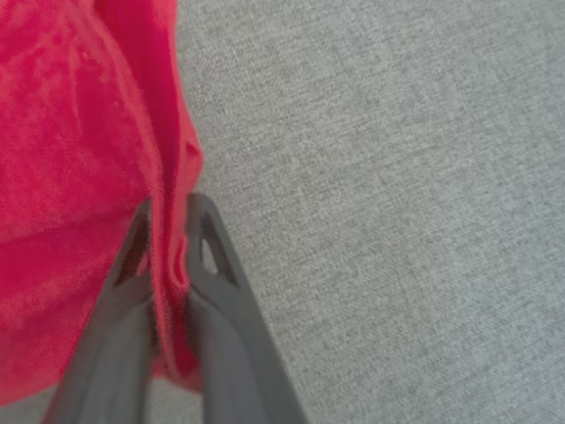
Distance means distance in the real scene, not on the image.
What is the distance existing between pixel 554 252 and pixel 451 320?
0.037 meters

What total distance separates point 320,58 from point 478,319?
0.082m

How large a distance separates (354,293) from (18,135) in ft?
0.311

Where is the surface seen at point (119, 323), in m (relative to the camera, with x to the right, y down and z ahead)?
(-0.024, 0.016, 0.071)

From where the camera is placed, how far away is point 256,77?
13.6cm

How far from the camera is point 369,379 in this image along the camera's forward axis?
134mm

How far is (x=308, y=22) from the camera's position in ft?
0.469

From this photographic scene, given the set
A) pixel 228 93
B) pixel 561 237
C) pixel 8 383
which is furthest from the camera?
pixel 561 237

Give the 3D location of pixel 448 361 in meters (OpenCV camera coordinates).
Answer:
(0.043, 0.039, 0.141)

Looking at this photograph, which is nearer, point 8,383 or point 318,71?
point 8,383

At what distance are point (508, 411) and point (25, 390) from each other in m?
0.126

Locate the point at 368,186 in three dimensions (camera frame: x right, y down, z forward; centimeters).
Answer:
(2.2, -0.7, 14.0)

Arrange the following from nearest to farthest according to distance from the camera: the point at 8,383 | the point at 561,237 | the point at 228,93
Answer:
1. the point at 8,383
2. the point at 228,93
3. the point at 561,237

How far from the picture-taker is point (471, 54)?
0.509ft

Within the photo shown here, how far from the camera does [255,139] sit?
0.133 metres

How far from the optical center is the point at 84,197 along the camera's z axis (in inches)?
4.63

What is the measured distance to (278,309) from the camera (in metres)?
0.129

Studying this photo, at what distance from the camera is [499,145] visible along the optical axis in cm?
15.2

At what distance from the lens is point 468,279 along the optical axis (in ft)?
0.474

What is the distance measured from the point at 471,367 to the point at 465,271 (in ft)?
0.083

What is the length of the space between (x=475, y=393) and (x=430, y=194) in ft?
0.176

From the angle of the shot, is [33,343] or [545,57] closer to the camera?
[33,343]

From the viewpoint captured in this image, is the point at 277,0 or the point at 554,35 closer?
the point at 277,0
